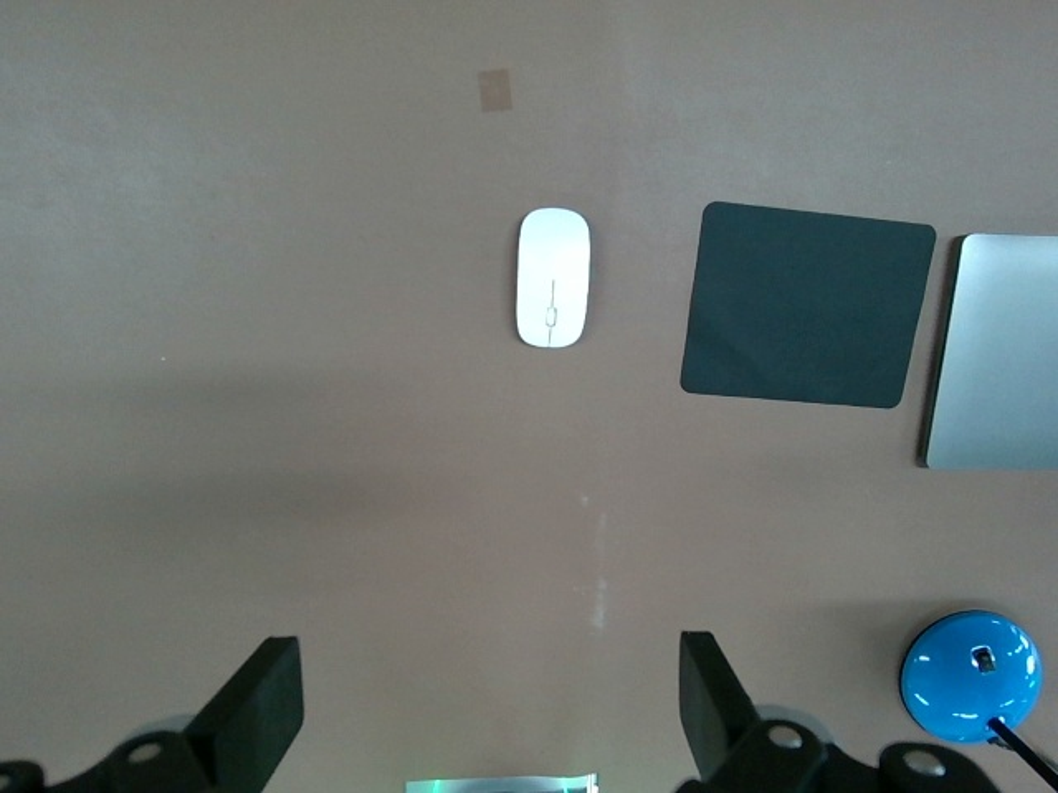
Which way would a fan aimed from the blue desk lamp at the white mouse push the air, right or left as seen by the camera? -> Left
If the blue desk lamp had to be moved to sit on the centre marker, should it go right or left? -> Left
